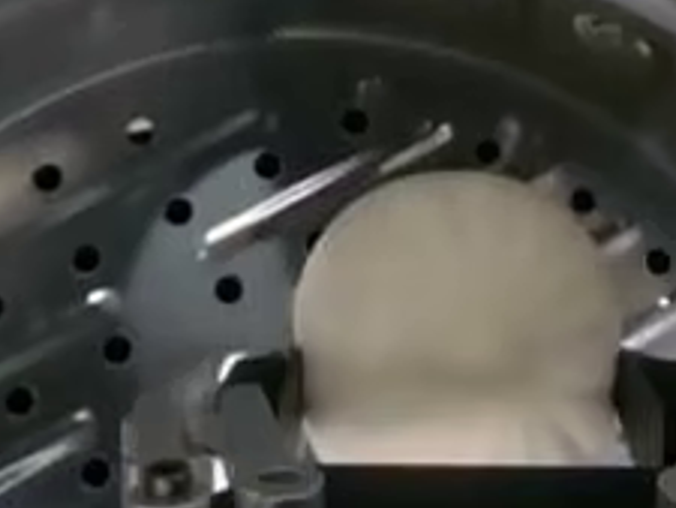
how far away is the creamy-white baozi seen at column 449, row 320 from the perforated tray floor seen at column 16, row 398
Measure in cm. ~10.3 cm
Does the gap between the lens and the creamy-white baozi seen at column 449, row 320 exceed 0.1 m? yes
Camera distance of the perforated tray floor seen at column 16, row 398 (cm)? ~24.3 cm
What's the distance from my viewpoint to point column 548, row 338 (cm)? ~24.3 cm
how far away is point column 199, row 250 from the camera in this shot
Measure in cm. ~24.8 cm
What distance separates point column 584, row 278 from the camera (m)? ~0.243 m
